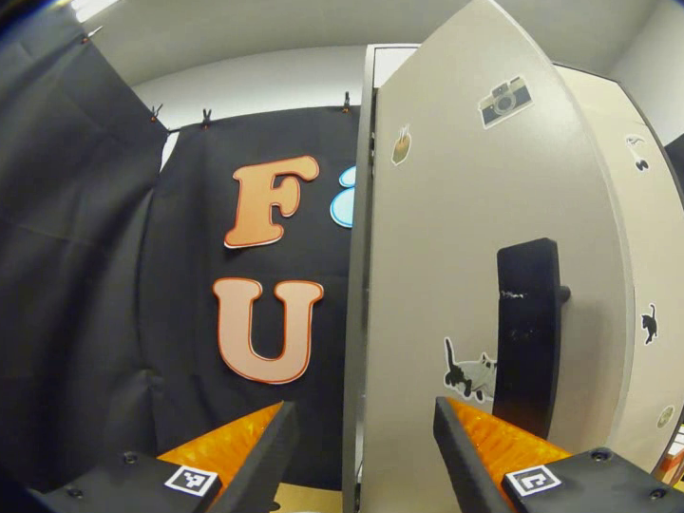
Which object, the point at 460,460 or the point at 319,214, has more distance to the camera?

point at 319,214

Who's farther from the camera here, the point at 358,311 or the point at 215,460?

point at 358,311

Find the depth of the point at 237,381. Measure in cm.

76.0

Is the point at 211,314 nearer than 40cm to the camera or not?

no

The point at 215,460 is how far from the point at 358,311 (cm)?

24.7

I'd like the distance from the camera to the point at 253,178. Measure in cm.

86.4

